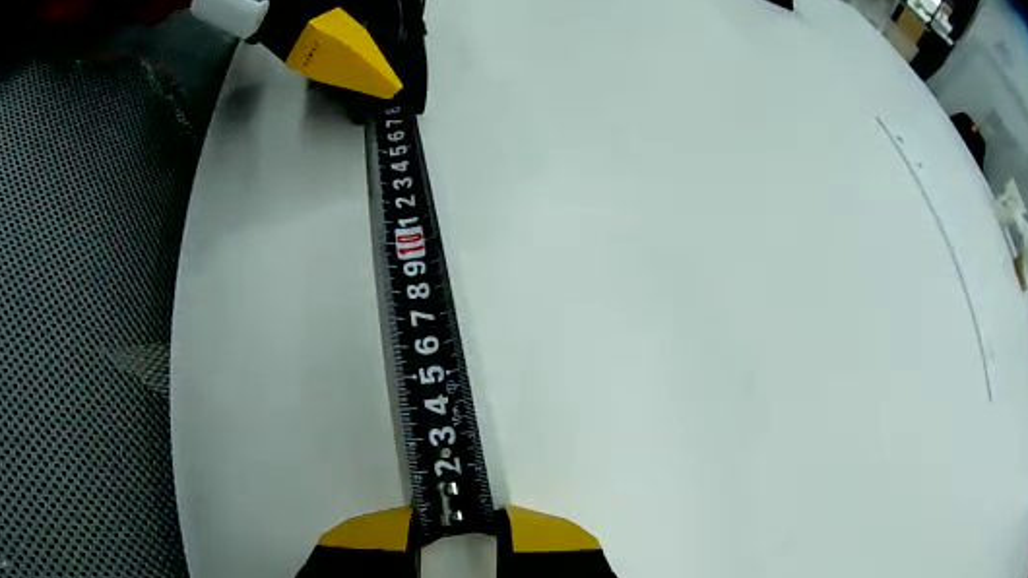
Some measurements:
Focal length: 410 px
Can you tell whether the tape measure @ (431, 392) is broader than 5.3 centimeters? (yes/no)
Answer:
no
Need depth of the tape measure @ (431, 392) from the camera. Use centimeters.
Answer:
~12.0 centimeters
